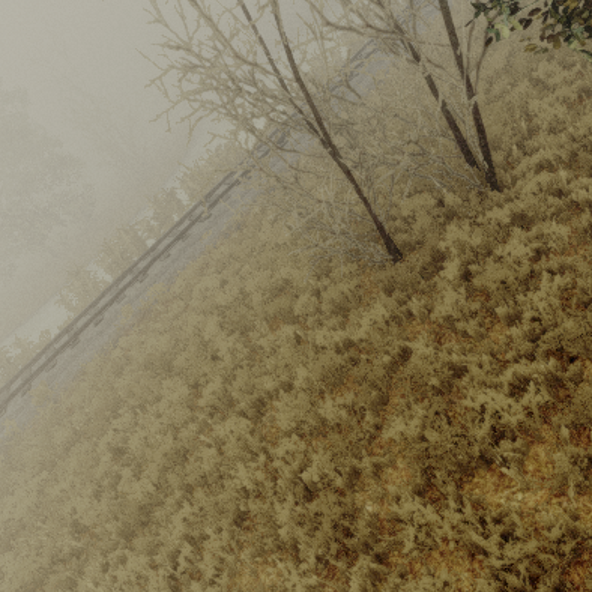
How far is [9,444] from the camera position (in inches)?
507

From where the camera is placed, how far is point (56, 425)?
39.0 feet

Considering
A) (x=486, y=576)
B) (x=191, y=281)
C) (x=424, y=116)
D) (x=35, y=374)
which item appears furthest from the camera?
(x=35, y=374)

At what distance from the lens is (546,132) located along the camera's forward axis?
8.45 meters

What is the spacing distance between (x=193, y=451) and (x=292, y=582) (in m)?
3.85

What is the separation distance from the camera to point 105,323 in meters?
14.8

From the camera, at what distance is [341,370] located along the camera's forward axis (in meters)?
7.55

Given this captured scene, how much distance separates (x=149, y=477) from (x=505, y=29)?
833cm

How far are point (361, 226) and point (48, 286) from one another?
88.1 feet

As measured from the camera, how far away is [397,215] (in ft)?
30.5

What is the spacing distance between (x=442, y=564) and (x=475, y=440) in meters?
1.21

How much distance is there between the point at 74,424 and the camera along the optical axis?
37.8ft

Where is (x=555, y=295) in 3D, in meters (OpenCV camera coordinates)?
(3.17, -0.05, 6.35)

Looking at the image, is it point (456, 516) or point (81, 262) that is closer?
point (456, 516)

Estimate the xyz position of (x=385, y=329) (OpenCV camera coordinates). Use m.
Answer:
(1.27, 0.46, 7.30)

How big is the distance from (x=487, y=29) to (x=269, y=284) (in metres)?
6.42

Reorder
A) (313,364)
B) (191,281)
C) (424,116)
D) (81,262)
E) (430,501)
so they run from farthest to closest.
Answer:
(81,262), (191,281), (424,116), (313,364), (430,501)

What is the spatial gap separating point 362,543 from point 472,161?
20.5 ft

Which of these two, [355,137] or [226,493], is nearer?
[226,493]

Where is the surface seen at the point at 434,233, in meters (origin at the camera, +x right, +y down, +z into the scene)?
(2.14, -1.02, 7.75)

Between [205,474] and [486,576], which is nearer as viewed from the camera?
[486,576]

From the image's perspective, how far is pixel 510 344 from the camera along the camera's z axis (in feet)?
20.5

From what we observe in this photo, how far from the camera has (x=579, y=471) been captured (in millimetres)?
4672
